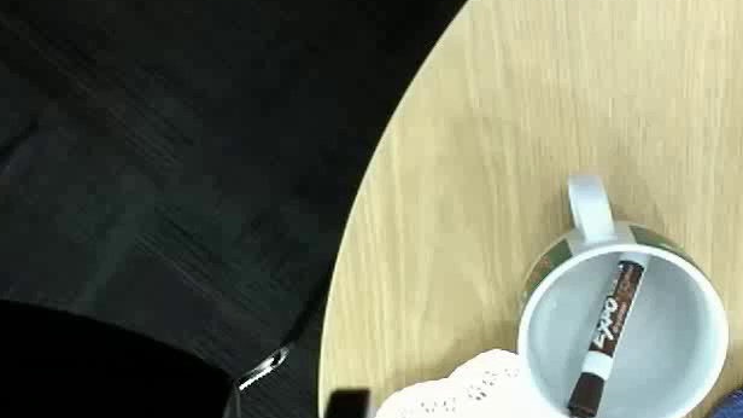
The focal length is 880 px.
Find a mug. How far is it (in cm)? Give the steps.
Location: (672, 348)
Edges: (529, 275), (724, 361)
Size in the image = sqrt((724 - 529)**2 + (361 - 275)**2) = 213 px
True size ~ 12.4 cm
Depth = focal length * true size / size in the image = 880 * 12.4 / 213 = 51.2 cm
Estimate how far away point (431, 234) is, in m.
0.575
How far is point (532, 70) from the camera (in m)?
0.537
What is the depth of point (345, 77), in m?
1.248
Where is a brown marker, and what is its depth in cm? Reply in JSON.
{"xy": [630, 270], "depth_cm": 53.4}
